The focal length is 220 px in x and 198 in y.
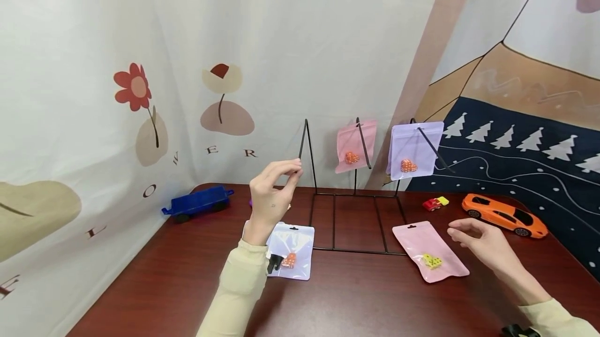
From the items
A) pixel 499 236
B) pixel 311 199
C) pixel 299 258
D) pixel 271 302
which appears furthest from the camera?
pixel 311 199

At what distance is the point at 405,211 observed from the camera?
62.2cm

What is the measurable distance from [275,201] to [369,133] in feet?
0.969

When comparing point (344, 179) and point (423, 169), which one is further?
point (344, 179)

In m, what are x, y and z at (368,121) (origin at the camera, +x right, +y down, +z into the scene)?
(0.137, -0.117, 0.502)

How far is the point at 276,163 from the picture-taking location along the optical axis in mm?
352

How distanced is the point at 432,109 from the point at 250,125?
451 millimetres

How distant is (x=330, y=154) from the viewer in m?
0.613

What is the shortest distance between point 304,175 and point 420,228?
35.4 cm

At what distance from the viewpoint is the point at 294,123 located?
559 mm

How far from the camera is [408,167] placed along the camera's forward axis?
50.7 cm

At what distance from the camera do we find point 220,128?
60.8 centimetres

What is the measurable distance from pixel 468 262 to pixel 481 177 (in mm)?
287

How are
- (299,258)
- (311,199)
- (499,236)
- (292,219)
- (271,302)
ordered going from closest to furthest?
(499,236) → (271,302) → (299,258) → (292,219) → (311,199)

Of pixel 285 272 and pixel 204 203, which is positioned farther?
pixel 204 203

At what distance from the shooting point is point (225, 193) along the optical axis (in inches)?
26.04

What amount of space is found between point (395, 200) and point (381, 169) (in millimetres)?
115

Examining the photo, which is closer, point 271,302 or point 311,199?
point 271,302

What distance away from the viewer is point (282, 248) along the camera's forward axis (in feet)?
1.685

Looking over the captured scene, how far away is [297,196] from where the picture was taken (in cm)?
68.8

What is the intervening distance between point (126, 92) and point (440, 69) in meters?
0.606

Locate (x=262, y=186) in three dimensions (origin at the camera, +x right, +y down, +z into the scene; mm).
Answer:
(-69, 30, 331)

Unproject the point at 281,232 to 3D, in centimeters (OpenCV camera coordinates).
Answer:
(-6.8, 18.0, 55.8)
